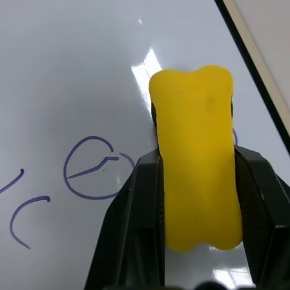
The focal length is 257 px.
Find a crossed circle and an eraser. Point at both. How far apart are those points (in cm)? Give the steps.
Crossed circle: at (92, 169), depth ≈ 12.5 cm
Eraser: at (195, 155), depth ≈ 8.9 cm
Gap in the image plane ≈ 4.8 cm
Depth gap = 12.5 − 8.9 = 3.6 cm
Distance = √(gap in the image plane² + depth gap²) = √(4.8² + 3.6²) = 6.0 cm
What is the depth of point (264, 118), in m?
0.132
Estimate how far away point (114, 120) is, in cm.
13.0
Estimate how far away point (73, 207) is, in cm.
12.0
